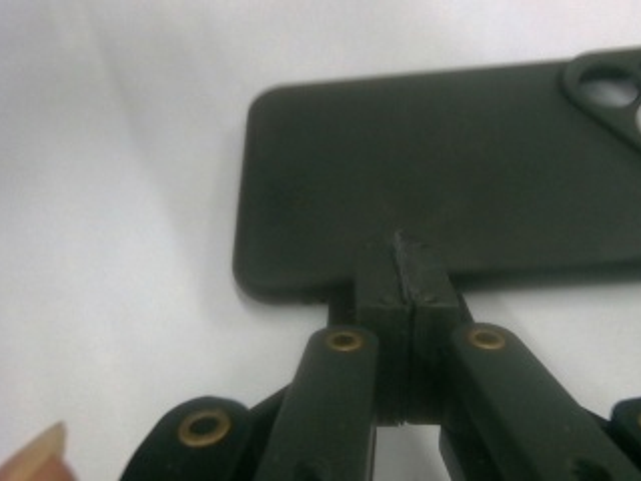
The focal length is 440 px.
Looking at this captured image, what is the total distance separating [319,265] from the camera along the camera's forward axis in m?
0.101

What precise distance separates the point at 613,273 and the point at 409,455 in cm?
7.5

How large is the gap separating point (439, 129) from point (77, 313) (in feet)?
0.407

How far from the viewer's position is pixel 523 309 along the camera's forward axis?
0.114 meters

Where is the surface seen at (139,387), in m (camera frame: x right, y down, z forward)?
(-0.048, 0.040, 0.120)

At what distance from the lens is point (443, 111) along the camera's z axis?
14.1cm

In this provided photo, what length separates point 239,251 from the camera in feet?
0.403

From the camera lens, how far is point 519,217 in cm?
11.9

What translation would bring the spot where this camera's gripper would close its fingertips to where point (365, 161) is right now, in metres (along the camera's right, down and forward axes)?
(-0.004, -0.030, 0.014)

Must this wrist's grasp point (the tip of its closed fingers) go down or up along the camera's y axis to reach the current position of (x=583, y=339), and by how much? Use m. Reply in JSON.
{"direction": "down", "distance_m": 0.019}

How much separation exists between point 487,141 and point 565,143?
2.4cm

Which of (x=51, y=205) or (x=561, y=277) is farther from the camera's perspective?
(x=51, y=205)

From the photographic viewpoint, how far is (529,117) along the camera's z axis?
135 mm

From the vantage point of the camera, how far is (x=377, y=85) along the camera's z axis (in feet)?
0.483

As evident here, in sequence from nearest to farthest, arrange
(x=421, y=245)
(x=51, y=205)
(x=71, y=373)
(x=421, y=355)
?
(x=421, y=355), (x=421, y=245), (x=71, y=373), (x=51, y=205)

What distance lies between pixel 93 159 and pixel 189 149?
0.116ft

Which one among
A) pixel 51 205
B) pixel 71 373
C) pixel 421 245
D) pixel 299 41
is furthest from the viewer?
pixel 299 41

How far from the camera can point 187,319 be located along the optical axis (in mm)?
128

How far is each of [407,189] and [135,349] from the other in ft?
0.286

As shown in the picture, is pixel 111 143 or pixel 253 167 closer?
pixel 253 167

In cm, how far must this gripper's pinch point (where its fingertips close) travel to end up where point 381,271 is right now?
2.4

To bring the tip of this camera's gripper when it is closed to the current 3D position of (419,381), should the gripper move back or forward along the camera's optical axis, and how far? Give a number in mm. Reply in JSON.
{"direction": "back", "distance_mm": 35}

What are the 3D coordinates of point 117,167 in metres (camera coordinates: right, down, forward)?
(-0.072, -0.026, 0.159)

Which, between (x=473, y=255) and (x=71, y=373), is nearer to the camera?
(x=473, y=255)

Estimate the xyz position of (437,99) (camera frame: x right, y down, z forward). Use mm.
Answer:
(40, -48, 144)

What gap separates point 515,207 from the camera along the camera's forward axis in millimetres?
121

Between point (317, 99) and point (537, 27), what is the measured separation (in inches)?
3.78
